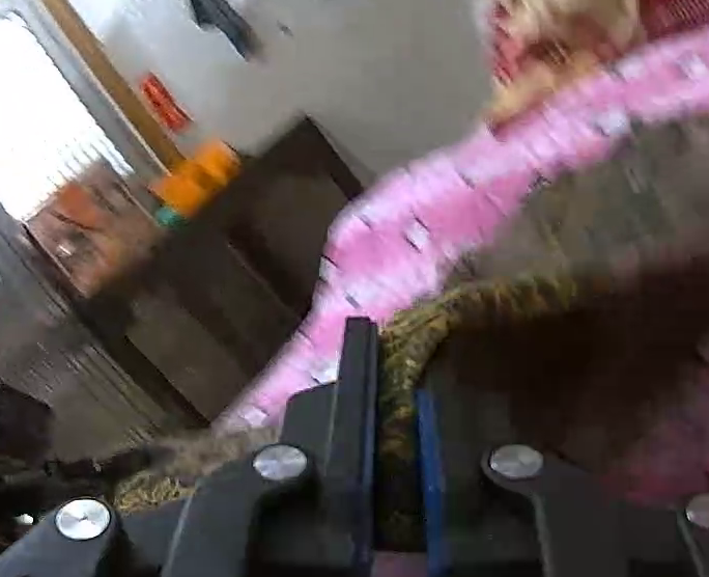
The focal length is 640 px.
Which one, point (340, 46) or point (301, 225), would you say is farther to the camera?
point (301, 225)

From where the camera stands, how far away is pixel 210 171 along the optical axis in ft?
6.704

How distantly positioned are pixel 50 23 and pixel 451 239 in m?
2.649

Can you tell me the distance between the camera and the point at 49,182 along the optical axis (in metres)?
2.492

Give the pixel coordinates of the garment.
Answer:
[619,283]

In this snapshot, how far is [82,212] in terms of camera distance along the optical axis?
7.942 ft

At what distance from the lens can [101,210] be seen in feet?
8.068

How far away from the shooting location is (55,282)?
240.5 cm

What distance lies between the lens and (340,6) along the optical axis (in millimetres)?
1856

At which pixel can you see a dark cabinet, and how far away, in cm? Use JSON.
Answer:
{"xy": [204, 263], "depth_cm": 201.5}

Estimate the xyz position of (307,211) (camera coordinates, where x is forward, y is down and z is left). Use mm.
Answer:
(2255, -274, 169)

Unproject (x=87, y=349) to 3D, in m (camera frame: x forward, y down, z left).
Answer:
(2.490, 0.287, 1.108)

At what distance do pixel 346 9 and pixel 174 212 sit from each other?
0.860 m

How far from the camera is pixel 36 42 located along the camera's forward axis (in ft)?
8.292

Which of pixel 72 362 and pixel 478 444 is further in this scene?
pixel 72 362

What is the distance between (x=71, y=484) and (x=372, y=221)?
0.562m

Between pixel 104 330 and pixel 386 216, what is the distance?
1.912 meters

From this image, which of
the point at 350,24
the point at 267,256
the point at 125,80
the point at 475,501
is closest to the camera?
the point at 475,501

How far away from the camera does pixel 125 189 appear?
2.557 meters
